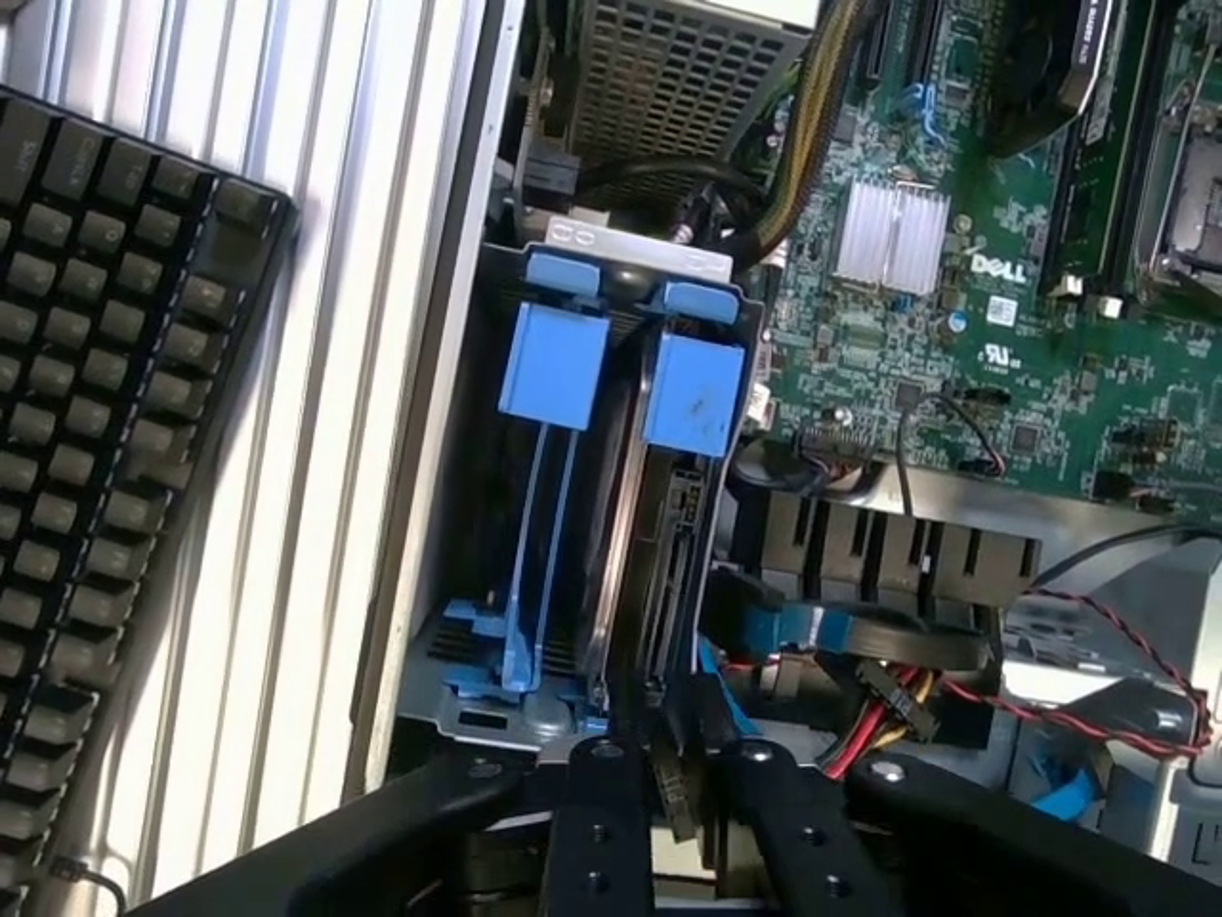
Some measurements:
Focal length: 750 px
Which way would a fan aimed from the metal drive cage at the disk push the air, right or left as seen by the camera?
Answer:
right
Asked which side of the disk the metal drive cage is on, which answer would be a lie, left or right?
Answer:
right
